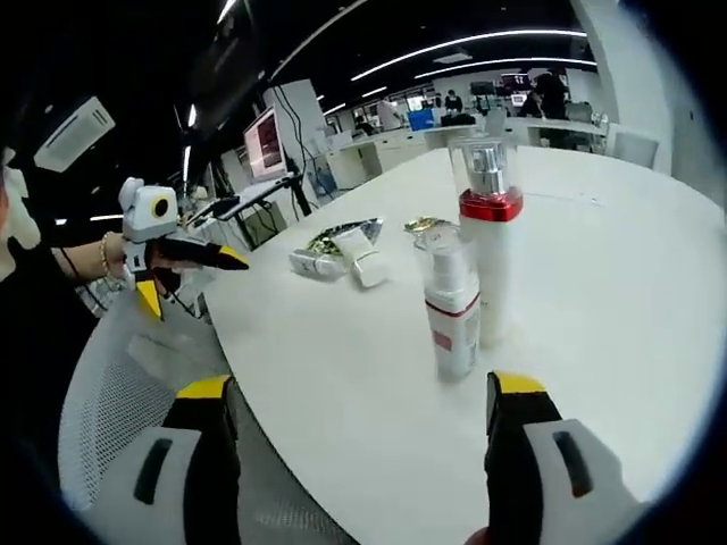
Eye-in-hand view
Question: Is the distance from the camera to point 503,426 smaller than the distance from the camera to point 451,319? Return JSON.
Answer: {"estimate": true}

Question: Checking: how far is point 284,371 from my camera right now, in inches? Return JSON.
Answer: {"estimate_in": 9.4}

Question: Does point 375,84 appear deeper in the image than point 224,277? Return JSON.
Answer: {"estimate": true}

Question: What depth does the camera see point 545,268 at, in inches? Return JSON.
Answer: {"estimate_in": 8.9}

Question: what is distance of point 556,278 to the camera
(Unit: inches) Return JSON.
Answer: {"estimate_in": 8.2}

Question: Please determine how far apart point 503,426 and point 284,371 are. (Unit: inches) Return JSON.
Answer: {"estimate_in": 9.1}

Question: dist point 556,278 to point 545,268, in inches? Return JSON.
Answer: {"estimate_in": 0.9}

